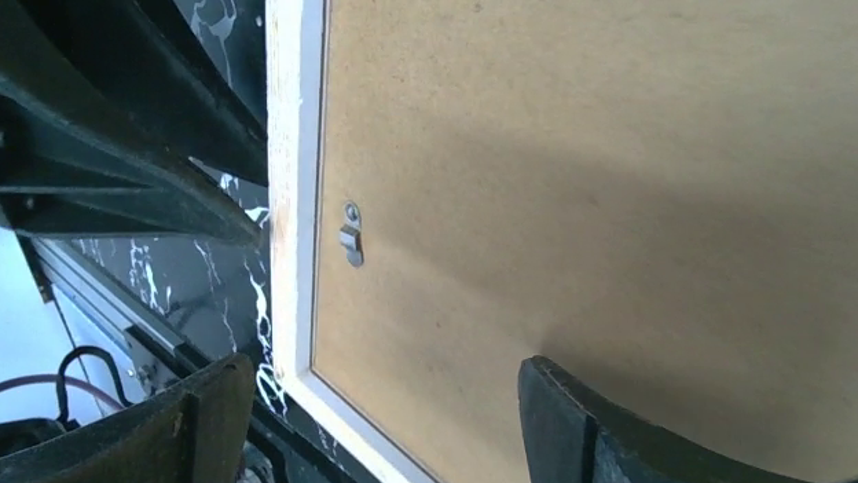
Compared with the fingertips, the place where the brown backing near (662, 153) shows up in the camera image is higher.
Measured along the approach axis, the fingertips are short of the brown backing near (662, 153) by 0.015 m.
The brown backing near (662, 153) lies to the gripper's right.
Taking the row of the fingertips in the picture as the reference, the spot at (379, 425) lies below it.
